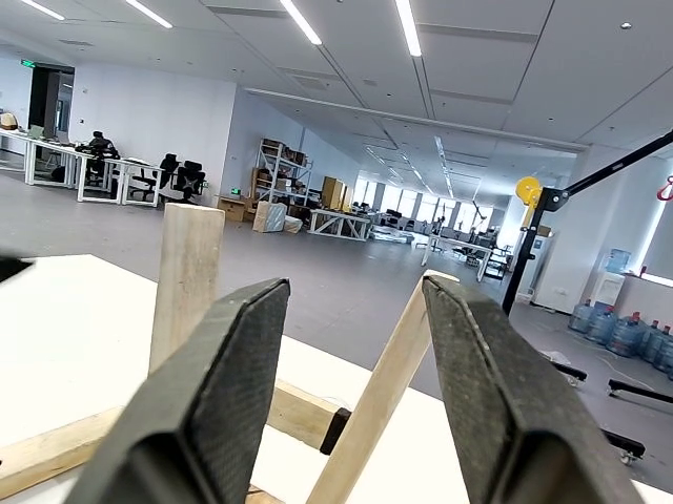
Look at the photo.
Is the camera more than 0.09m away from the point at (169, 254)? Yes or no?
yes
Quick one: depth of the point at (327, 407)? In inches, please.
That's 7.1in.
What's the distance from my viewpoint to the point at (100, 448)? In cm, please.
It's 5.2cm away.
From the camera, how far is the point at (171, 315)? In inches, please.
I'd say 7.9in.
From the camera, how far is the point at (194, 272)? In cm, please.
20.7cm from the camera.
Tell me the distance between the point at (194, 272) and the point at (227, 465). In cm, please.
Roughly 16.4cm in a straight line.
